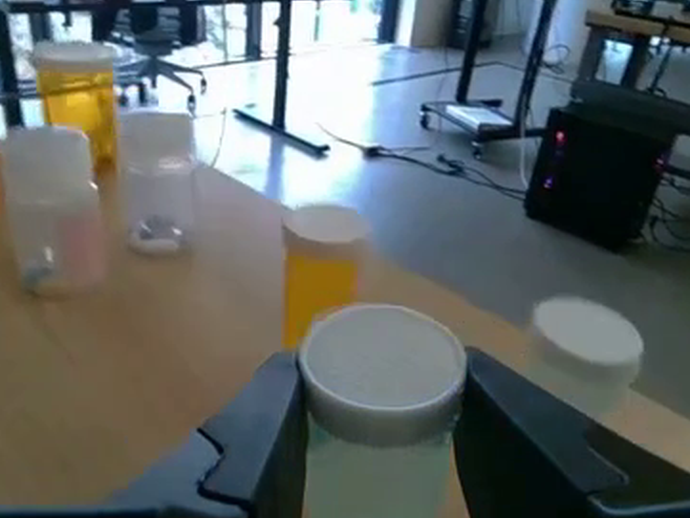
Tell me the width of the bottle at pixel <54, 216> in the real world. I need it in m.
0.035 m
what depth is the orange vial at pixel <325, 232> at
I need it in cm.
18.9 cm
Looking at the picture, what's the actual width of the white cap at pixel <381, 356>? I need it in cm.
2.4 cm
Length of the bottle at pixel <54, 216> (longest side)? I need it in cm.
6.4 cm
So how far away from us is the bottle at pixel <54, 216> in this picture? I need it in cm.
23.4 cm
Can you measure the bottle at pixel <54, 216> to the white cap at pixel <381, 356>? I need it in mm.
181 mm
